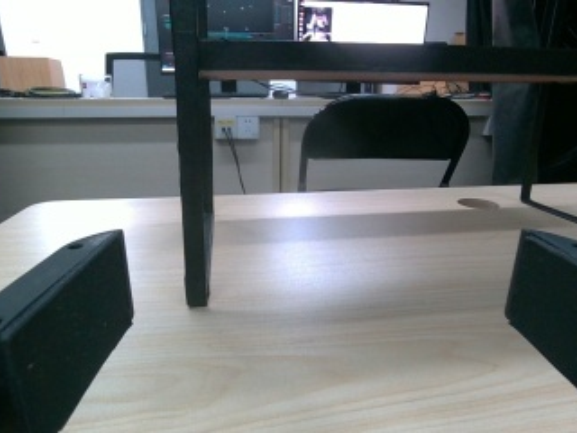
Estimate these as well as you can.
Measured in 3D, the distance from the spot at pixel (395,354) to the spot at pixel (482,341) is 6 cm.
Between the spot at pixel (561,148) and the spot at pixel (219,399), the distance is 152 cm.
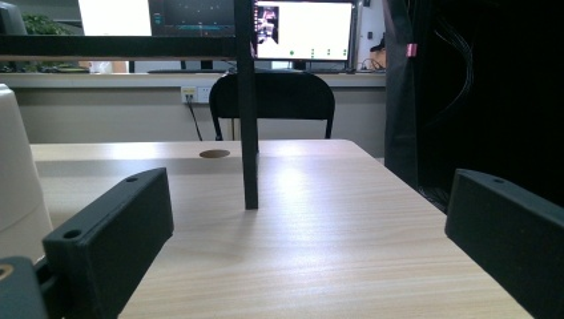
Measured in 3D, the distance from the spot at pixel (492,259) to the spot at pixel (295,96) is 90 cm.
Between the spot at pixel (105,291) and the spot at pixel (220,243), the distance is 19 cm.
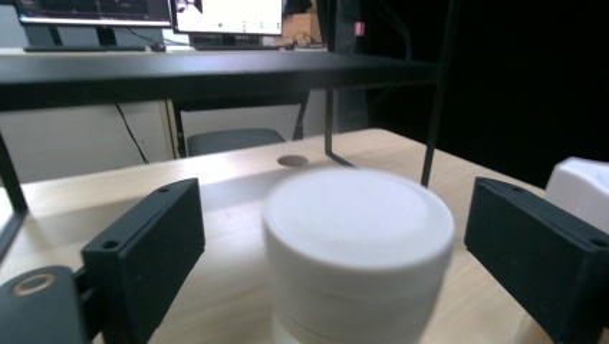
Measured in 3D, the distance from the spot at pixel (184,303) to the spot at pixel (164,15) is 168 cm.
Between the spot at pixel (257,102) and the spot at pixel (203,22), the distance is 95 cm.
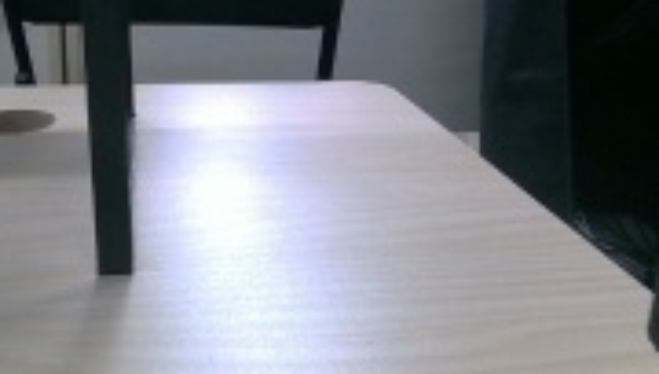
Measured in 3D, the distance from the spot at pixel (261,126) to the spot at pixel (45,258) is 21 cm.
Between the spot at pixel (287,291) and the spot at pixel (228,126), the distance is 21 cm.
